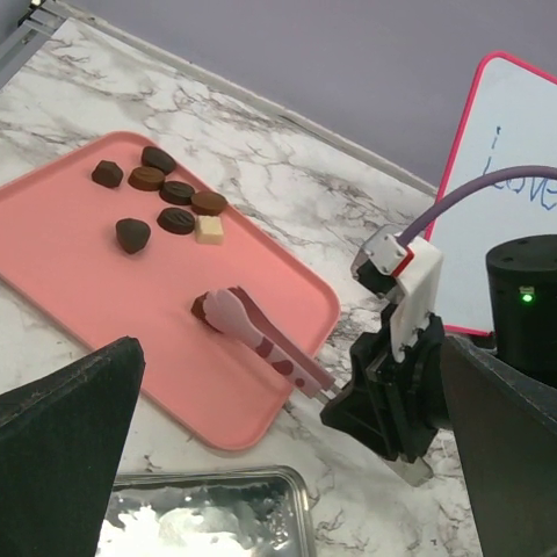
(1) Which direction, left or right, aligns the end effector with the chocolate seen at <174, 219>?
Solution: left
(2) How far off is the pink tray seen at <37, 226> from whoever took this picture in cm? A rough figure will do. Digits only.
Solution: 43
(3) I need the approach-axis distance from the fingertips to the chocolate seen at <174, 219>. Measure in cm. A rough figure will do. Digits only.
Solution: 28
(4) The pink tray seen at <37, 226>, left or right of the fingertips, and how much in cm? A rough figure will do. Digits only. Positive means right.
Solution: -23
